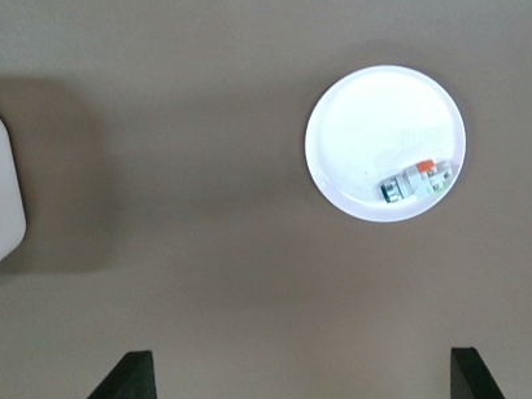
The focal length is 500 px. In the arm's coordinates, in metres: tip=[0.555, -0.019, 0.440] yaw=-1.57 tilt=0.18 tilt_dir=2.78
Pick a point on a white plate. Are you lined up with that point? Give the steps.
White plate: pixel (366, 130)
Going straight down, the gripper lands at: (346, 121)
Error right in the image ≈ 0.023 m
Error up in the image ≈ -0.010 m
Image right, in the arm's axes = (cos(yaw), sin(yaw)) = (cos(-1.57), sin(-1.57)) = (0.001, -1.000)
Image up, in the arm's axes = (-sin(yaw), cos(yaw)) = (1.000, 0.001)
Move = error right × image right + error up × image up = 0.023 × (0.001, -1.000) + (-0.010) × (1.000, 0.001) = (-0.010, -0.023) m
New position = tip + move = (0.555, -0.019) + (-0.010, -0.023) = (0.545, -0.042) m
Distance to move = √((-0.010)² + (-0.023)²) = 0.025 m
Lined up (within 0.02 m)? 0.025 ≥ 0.02, so no
